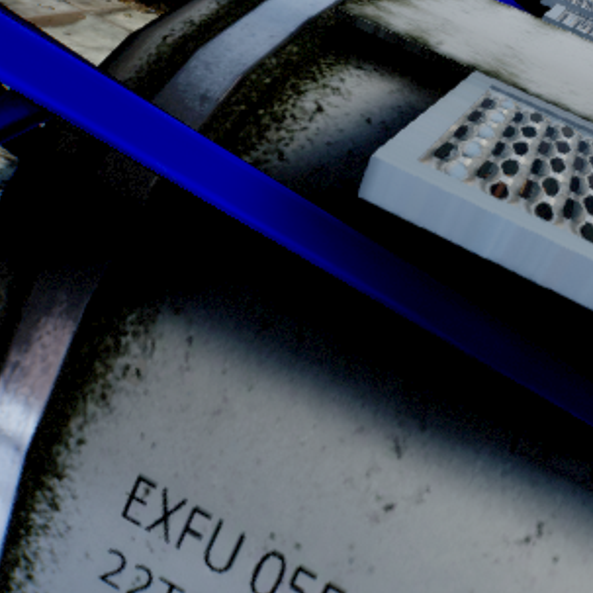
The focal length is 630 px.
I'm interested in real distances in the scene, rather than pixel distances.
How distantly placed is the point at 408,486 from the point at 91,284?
69 cm

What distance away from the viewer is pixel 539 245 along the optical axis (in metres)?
0.71

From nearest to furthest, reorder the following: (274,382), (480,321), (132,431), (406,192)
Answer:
(406,192), (480,321), (274,382), (132,431)

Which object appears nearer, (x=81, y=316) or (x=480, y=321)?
(x=480, y=321)

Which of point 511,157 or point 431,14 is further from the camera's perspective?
point 431,14

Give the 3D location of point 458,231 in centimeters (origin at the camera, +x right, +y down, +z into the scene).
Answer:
(20, -8, 75)

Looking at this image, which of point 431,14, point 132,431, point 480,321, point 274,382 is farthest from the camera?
point 431,14

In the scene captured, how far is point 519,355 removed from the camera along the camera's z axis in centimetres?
96

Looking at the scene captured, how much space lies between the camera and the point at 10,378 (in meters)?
1.31

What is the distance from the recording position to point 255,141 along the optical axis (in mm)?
1262

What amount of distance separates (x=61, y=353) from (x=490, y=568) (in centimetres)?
88

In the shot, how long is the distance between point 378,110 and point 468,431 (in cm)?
69

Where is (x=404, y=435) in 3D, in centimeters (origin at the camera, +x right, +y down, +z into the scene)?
(20, 24, 110)

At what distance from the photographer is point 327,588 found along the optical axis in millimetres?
1162

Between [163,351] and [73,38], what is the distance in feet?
28.8

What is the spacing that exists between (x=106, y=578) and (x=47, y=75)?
974mm

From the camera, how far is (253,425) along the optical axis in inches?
45.9

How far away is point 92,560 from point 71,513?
0.35 ft

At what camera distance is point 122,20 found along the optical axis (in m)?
9.83

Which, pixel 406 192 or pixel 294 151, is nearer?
pixel 406 192

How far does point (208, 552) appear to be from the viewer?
1226 millimetres

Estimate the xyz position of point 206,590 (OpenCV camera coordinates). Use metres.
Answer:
(-0.16, 0.56, 1.25)

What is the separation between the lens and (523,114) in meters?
1.12
